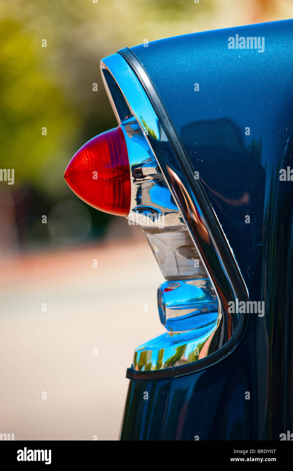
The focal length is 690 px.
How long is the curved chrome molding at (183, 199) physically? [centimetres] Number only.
33.1
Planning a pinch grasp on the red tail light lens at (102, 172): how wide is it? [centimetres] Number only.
8.7
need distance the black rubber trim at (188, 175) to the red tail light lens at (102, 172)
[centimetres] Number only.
10.6
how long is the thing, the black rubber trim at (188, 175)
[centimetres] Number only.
35.1
